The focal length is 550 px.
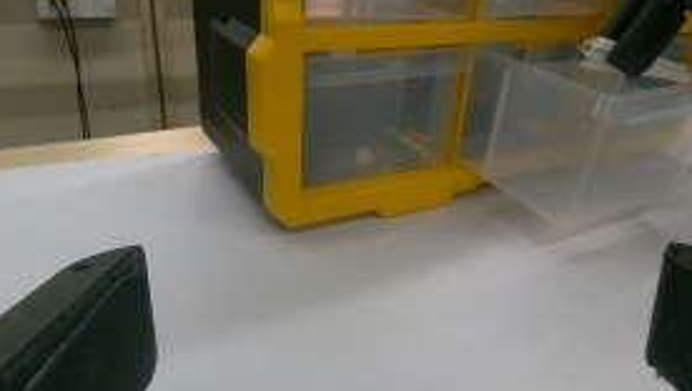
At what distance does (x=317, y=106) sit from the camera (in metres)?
0.32

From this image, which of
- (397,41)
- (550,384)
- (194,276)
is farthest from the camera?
(397,41)

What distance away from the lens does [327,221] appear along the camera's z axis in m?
0.35

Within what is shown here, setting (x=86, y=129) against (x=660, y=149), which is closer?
(x=660, y=149)

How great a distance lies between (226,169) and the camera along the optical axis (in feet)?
1.34

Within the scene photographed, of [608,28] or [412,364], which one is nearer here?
[412,364]

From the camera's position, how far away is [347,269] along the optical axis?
0.30 meters

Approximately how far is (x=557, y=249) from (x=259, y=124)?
197mm

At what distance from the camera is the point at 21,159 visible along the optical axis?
48.8 cm

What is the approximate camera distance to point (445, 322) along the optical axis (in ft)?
0.88

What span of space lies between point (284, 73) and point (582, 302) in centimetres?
19.9

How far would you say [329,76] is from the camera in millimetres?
297

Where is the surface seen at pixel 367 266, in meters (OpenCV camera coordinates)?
(0.012, 0.041, 0.307)

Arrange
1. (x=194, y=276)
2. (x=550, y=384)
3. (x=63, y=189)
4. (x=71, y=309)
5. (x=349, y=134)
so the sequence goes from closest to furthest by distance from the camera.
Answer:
(x=71, y=309)
(x=550, y=384)
(x=194, y=276)
(x=349, y=134)
(x=63, y=189)

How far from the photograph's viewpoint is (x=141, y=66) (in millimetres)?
1594

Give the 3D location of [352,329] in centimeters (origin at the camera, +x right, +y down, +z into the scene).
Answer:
(0.3, 6.5, 25.8)

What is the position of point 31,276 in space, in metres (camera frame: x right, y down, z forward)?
(-0.164, 0.043, 0.281)

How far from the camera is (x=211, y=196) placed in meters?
0.37

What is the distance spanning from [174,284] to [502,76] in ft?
0.73

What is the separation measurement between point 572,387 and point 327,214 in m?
0.17

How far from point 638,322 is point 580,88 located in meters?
0.12

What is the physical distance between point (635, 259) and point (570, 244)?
0.04m

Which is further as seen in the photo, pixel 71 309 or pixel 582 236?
pixel 582 236
